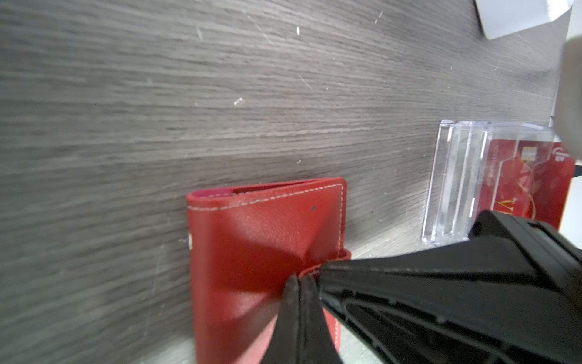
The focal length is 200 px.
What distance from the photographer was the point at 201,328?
7.2 centimetres

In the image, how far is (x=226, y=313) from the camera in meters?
0.072

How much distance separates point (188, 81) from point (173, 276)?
0.068 meters

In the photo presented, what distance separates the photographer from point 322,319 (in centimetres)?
6.9

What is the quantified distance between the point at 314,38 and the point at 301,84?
0.021m

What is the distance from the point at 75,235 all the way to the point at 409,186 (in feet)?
0.604

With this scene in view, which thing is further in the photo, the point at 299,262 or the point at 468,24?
the point at 468,24

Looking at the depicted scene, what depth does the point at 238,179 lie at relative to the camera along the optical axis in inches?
3.35

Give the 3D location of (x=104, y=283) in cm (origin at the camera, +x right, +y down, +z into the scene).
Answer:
(-6.2, 3.3, 6.7)

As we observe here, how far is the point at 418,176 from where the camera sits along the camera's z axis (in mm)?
163

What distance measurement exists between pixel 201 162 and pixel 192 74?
0.094 feet

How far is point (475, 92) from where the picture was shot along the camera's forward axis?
19.8cm

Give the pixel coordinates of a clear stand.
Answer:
(453, 176)

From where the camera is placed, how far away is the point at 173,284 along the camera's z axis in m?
0.078

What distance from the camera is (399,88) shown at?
0.433ft

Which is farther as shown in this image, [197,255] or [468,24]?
[468,24]

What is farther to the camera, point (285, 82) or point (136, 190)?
point (285, 82)

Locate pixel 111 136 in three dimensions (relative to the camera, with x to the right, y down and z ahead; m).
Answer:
(-0.056, -0.012, 0.062)
